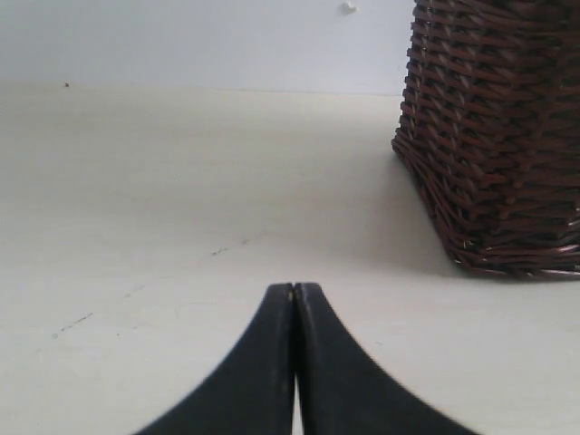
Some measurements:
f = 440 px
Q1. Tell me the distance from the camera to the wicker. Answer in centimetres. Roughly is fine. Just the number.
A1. 35

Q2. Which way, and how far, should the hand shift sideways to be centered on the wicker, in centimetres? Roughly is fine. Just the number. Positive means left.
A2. -15

